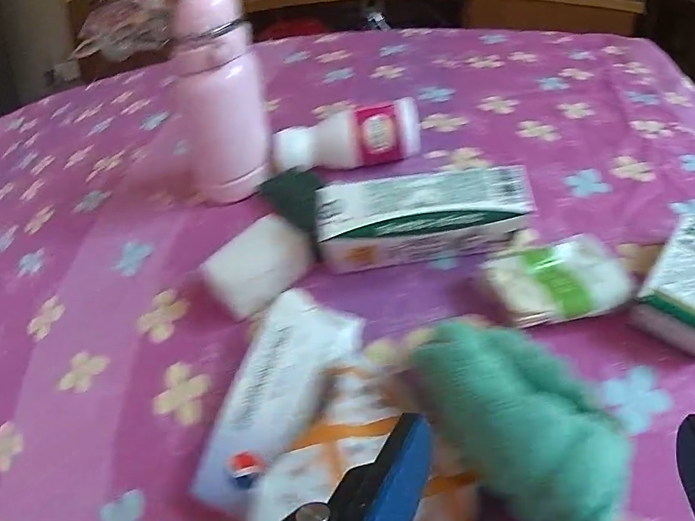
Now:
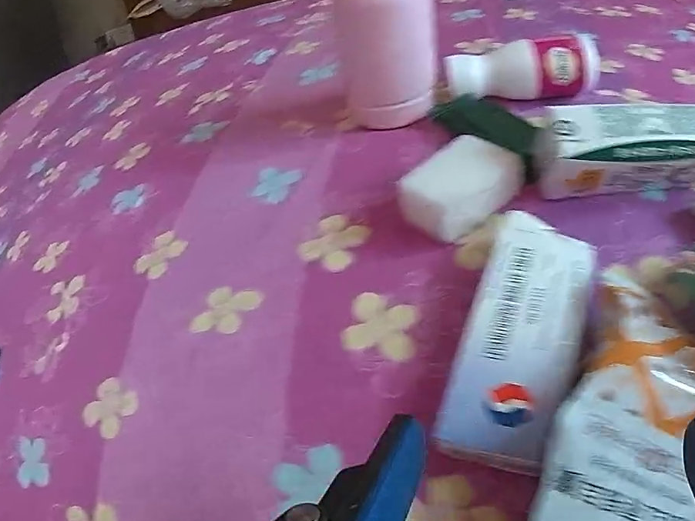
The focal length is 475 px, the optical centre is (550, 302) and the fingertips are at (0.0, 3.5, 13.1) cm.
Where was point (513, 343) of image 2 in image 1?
[256, 416]
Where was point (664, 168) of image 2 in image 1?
[440, 238]
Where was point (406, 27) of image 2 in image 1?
[228, 111]
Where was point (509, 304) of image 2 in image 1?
[261, 380]
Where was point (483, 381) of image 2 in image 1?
[228, 449]
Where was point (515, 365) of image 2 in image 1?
[254, 435]
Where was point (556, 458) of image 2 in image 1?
out of view
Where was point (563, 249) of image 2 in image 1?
[320, 328]
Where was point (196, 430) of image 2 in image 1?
[56, 470]
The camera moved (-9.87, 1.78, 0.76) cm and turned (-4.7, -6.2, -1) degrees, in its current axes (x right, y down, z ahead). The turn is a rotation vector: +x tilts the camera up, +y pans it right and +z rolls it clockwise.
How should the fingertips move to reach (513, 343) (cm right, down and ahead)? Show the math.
Match in image 1: (256, 416)
Lens distortion: too large to triangulate
Estimated depth ≈ 19.0 cm
Right of the camera = (x − centre x) × depth / focal length = (513 − 550) × 19.0 / 475 = -1.5 cm
Down from the camera = (y − centre y) × depth / focal length = (343 − 302) × 19.0 / 475 = 1.6 cm
From the fingertips = (right, down, depth) − fingertips = (-1.5, 1.6, 19.0) − (0.0, 3.5, 13.1) = (-1.5, -1.9, 5.9) cm
Is that point where the fingertips would close? no
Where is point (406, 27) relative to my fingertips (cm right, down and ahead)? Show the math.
Match in image 1: (228, 111)
Lens distortion: too large to triangulate
Estimated depth ≈ 25.3 cm
Right of the camera ≈ -9.1 cm
Down from the camera ≈ -17.4 cm
From the fingertips = (right, down, depth) − fingertips = (-9.1, -17.4, 25.3) − (0.0, 3.5, 13.1) = (-9.1, -20.9, 12.2) cm
Is that point where the fingertips would close? no
